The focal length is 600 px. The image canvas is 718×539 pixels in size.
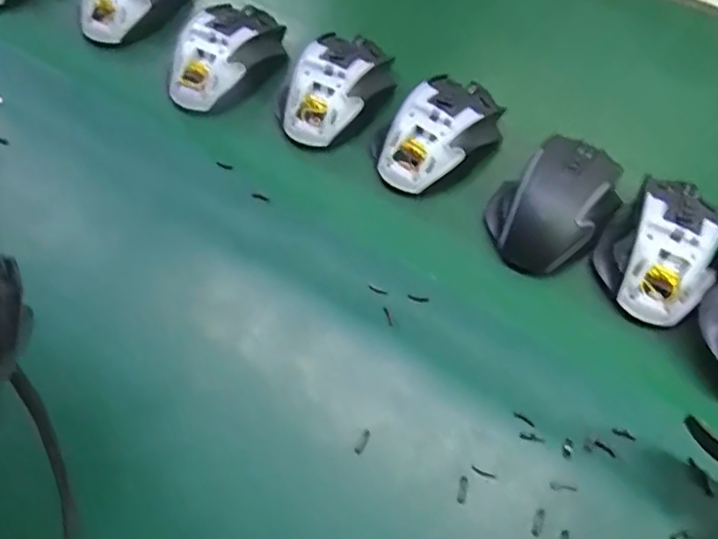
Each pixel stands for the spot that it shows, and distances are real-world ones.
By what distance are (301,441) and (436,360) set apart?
94 mm

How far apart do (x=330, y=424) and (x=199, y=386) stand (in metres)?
0.083

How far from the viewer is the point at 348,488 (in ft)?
1.070

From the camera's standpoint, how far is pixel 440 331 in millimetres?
374

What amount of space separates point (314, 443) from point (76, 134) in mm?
315

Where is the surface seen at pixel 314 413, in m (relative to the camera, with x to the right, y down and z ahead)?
(-0.026, 0.084, 0.348)

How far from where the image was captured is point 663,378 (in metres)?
0.367

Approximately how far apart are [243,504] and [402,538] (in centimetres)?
8.6

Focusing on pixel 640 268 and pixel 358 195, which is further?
pixel 358 195

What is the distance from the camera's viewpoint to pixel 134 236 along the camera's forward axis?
431mm

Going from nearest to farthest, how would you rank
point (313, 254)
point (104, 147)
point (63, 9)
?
point (313, 254) → point (104, 147) → point (63, 9)

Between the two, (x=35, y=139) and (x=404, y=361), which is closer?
(x=404, y=361)

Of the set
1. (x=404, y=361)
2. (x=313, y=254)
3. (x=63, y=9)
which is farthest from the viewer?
(x=63, y=9)

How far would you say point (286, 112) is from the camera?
454mm

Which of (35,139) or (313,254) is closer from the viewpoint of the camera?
(313,254)

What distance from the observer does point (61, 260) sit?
42.1 cm

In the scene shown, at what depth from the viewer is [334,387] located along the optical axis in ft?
1.169

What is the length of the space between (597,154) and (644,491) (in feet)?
0.729

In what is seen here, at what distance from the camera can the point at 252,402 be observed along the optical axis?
1.162ft

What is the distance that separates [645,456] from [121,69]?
1.614ft

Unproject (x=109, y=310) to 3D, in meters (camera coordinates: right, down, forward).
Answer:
(-0.163, 0.027, 0.391)

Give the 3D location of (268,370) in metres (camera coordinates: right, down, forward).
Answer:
(-0.056, 0.062, 0.367)

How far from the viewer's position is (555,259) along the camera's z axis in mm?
396
